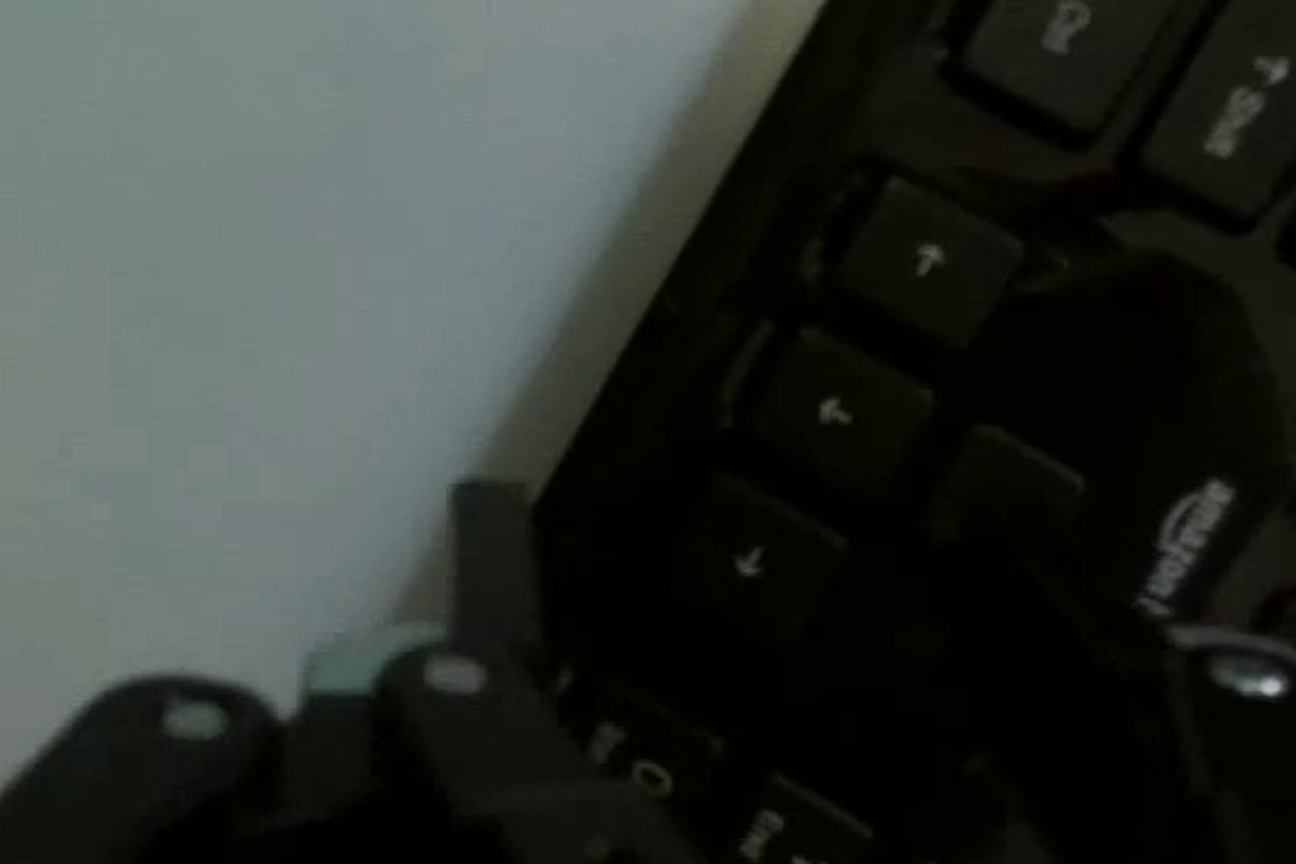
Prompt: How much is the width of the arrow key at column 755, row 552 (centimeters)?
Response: about 1.7 cm

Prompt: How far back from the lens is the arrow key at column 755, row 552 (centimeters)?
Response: about 19.1 cm

